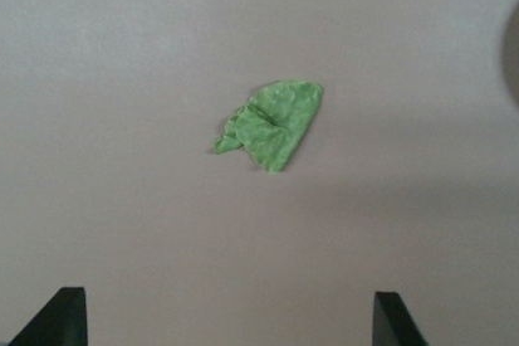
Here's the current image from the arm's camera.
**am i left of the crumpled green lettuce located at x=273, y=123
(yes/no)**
yes

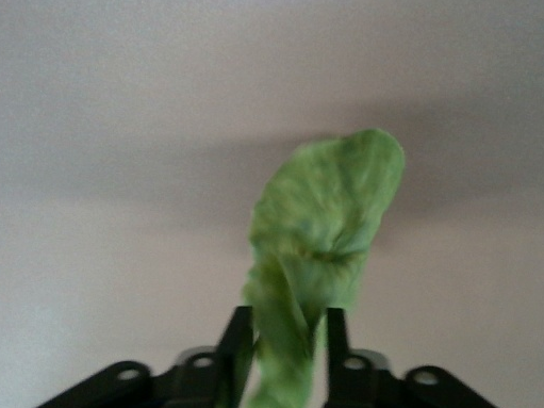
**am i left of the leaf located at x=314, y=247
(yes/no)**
yes

